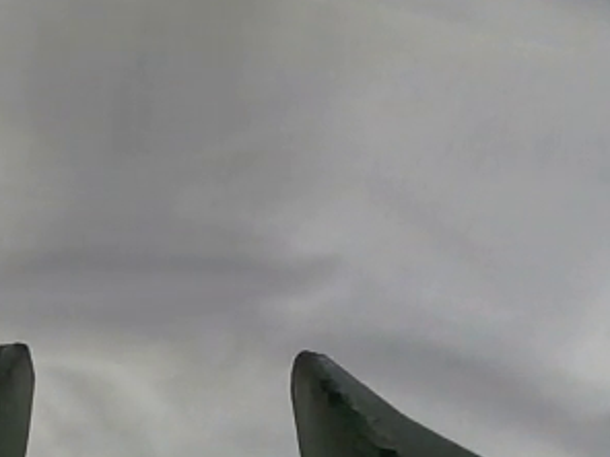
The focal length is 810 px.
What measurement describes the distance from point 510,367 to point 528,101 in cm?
6.8

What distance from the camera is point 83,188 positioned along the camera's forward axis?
175 millimetres

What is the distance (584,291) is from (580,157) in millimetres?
35

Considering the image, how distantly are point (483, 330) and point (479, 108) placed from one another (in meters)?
0.056

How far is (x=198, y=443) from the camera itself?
19.9 cm

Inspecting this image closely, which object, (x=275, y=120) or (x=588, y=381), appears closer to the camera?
(x=275, y=120)

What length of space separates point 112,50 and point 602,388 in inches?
6.10

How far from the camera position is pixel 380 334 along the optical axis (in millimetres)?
204

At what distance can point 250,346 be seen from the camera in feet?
0.642

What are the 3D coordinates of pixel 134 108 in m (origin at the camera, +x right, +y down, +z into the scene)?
(-0.037, -0.026, 0.174)

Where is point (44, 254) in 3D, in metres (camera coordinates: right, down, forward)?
(-0.059, 0.006, 0.177)

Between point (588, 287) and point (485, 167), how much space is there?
0.145 ft

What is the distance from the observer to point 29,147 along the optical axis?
16.9 cm

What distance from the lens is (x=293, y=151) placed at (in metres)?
0.186

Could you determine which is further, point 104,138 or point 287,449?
point 287,449

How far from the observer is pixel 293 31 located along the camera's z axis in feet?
0.586

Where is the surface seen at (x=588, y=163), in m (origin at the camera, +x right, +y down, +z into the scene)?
(0.067, -0.015, 0.206)

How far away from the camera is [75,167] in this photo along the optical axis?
0.173 m

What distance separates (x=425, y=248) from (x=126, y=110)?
0.079m

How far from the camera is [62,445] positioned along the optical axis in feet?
0.623

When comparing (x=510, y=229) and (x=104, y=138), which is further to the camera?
(x=510, y=229)
